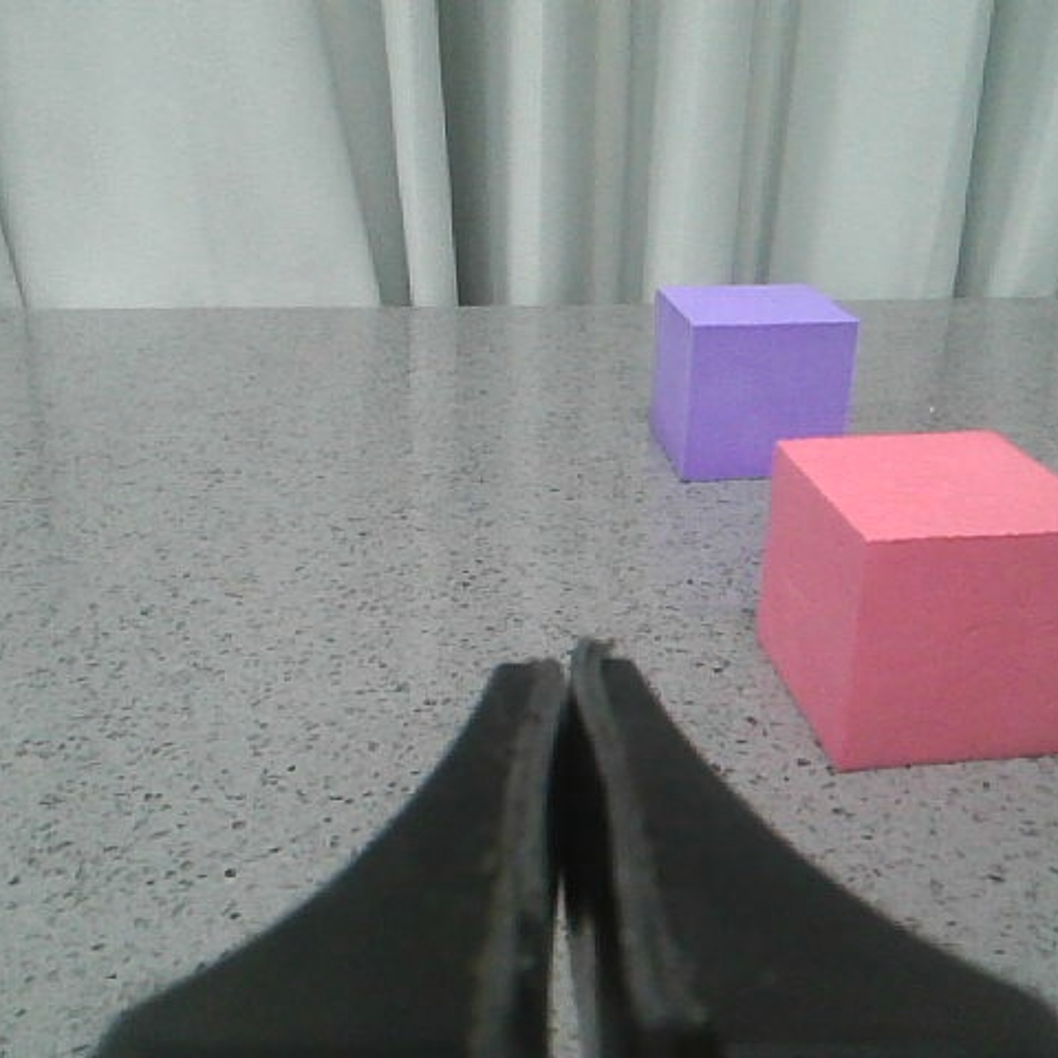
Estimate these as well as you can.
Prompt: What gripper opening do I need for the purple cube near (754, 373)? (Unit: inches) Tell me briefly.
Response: I'd say 3.1 in.

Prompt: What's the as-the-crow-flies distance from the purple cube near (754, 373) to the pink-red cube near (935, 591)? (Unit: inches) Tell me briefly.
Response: Around 6.6 in.

